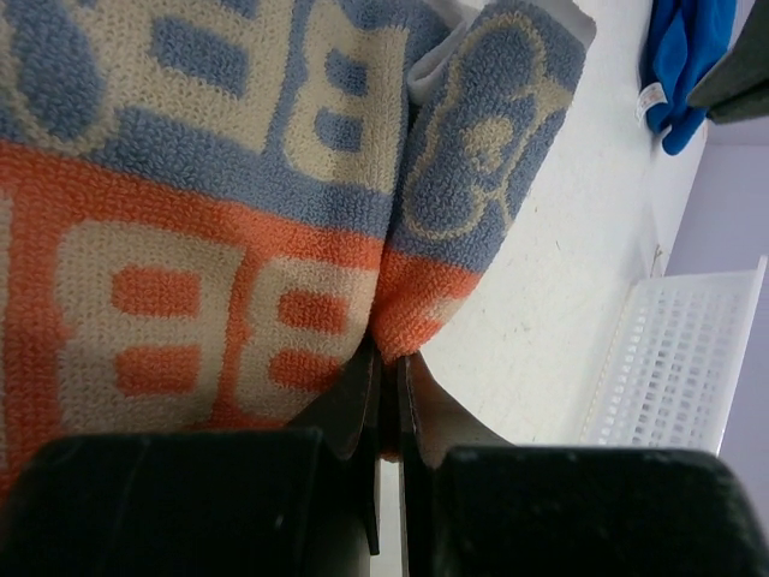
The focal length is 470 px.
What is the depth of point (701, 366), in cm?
40.1
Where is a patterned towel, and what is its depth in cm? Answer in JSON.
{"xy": [228, 201], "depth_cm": 10.4}
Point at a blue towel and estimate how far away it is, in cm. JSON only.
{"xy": [690, 30], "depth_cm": 34.3}
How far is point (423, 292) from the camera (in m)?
0.127
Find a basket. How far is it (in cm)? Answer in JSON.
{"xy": [671, 369], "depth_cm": 41.7}
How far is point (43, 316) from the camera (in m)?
0.082
